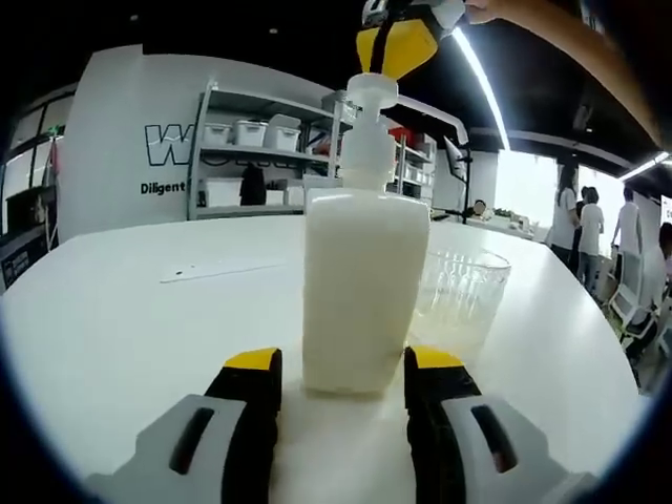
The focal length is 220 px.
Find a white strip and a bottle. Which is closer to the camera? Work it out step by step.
White strip: pixel (494, 104), depth ≈ 212.3 cm
Bottle: pixel (368, 235), depth ≈ 9.3 cm
Compare the depths: 9.3 < 212.3
Closer to the camera: bottle
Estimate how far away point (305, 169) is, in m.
2.583
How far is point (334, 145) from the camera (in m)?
2.293
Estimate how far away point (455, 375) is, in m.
0.071
